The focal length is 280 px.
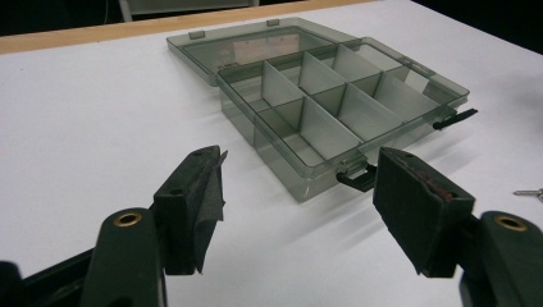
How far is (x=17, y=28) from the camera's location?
122.8cm

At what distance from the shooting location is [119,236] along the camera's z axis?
61 millimetres

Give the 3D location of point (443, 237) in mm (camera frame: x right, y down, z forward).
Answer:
(43, 21, 70)

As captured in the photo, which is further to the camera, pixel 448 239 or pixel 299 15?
pixel 299 15

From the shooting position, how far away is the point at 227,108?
0.251m

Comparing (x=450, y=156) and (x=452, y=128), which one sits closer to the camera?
(x=450, y=156)

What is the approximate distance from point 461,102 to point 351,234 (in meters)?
0.170

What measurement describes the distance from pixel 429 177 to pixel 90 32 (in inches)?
18.43

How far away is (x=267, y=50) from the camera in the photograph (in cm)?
35.9

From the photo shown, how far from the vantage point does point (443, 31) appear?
0.491m

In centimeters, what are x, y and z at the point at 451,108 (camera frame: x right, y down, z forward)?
(15.8, -4.0, 24.3)

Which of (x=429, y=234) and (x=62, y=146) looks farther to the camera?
(x=62, y=146)

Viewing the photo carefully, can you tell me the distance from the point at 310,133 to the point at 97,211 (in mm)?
167

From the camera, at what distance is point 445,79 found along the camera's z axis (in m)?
0.270

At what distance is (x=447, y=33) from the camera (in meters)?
0.483

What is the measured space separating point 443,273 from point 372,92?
234 mm

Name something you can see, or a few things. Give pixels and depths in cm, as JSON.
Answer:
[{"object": "latch", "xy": [359, 181], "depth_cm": 18.2}]

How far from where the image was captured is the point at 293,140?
0.809ft
